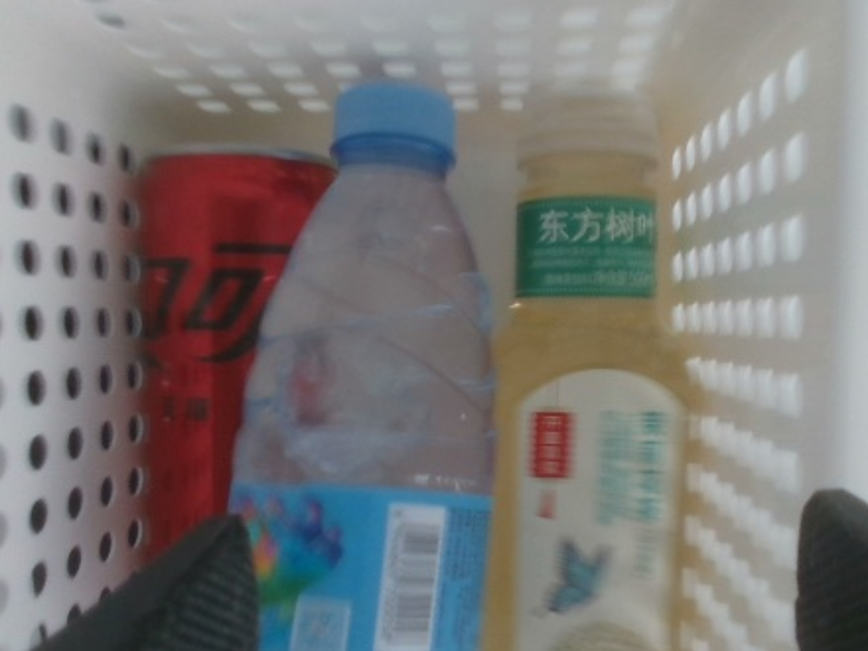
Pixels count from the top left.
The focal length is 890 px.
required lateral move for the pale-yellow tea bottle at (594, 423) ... Right
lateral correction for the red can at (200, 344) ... Left
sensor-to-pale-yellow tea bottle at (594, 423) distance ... 228 millimetres
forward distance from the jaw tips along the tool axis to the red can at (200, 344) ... 125 millimetres
